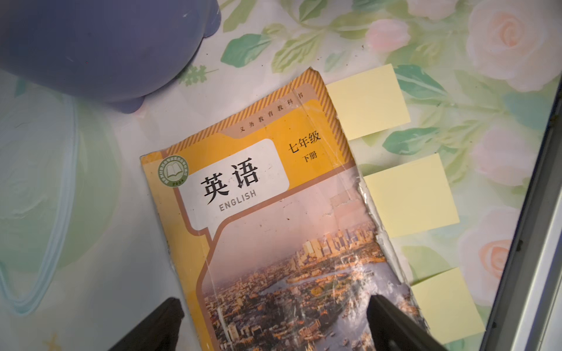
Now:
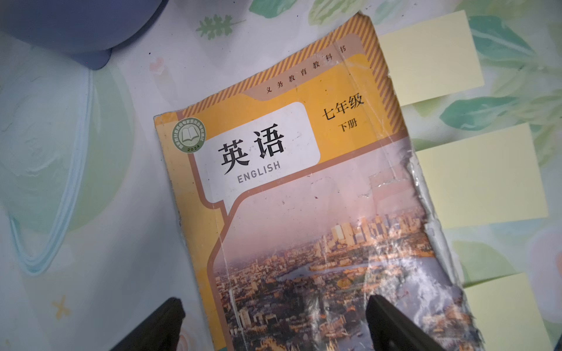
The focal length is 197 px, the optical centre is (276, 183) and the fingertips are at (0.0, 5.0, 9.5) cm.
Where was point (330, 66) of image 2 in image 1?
[291, 109]
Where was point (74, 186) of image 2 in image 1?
[62, 225]
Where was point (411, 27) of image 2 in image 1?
[352, 77]
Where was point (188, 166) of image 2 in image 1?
[174, 199]
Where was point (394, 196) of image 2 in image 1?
[350, 213]
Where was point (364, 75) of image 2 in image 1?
[319, 116]
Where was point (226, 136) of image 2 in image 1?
[207, 170]
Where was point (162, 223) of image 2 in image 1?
[150, 253]
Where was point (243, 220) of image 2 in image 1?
[226, 244]
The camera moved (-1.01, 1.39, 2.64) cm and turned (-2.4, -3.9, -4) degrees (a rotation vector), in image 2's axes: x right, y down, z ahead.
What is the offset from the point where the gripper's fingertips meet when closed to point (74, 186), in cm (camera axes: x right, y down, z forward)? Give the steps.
Match in image 1: (62, 225)
Lens distortion: small
With the camera's turn undone = (62, 225) rotated by (2.4, 3.9, 4) degrees = (89, 201)
Parallax in x = 89 - 74 = 15 px
Pixels from centre = 89 - 276 = -187 px
Depth = (focal length * move right - pixels from centre * move ahead) / parallax = (197 * (-1.01) - (-187) * 2.64) / 15 = (-198.97 - (-493.68)) / 15 = 294.71 / 15 = 19.6 cm
Right of the camera = (x - centre x) * depth / focal length = (74 - 276) * 19.6 / 197 = -20.1 cm
Down from the camera = (y - centre y) * depth / focal length = (186 - 183) * 19.6 / 197 = 0.3 cm
From the fingertips = (right, down, depth) - fingertips = (-20.1, 0.3, 19.6) - (0.0, 5.0, 9.5) = (-20.1, -4.7, 10.1) cm
Between the fingers? no
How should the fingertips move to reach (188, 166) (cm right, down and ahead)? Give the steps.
Match in image 1: (174, 199)
Lens distortion: small, but non-square pixels can throw off triangulation
Estimated depth ~ 17.2 cm
Right of the camera = (x - centre x) * depth / focal length = (188 - 276) * 17.2 / 197 = -7.7 cm
Down from the camera = (y - centre y) * depth / focal length = (166 - 183) * 17.2 / 197 = -1.5 cm
From the fingertips = (right, down, depth) - fingertips = (-7.7, -1.5, 17.2) - (0.0, 5.0, 9.5) = (-7.7, -6.5, 7.7) cm
Between the fingers? no
